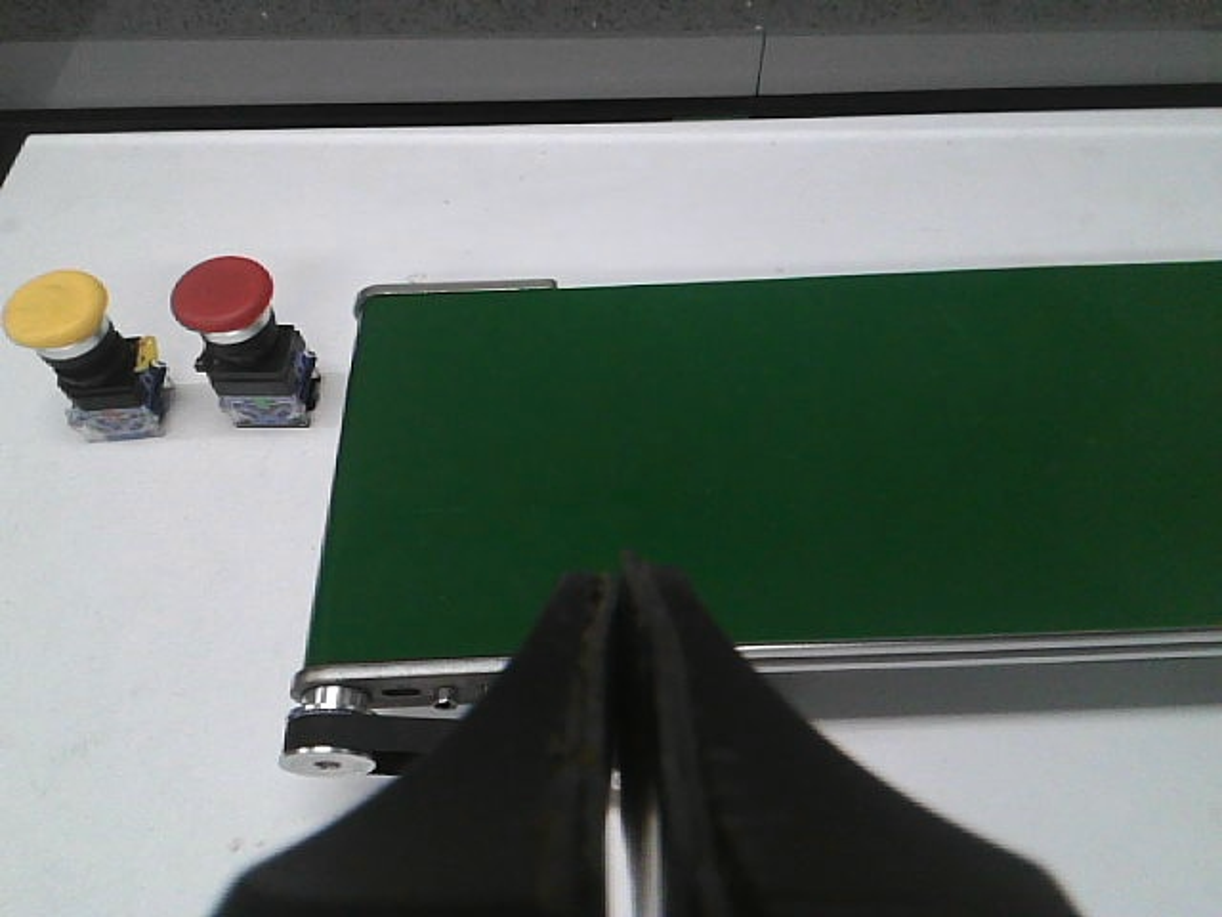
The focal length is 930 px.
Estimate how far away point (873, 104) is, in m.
0.534
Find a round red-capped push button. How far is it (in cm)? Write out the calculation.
Position in the image: (222, 295)
Edge pixels: (172, 295), (272, 295)
Span in the image = 272 - 172 = 100 px
Actual span ≈ 3.7 cm
Distance = focal length × actual span / span in the image = 930 × 3.7 / 100 = 34.4 cm
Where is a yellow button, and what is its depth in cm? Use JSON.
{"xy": [58, 310], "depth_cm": 36.0}
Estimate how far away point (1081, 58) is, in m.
0.514
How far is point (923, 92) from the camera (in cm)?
53.2
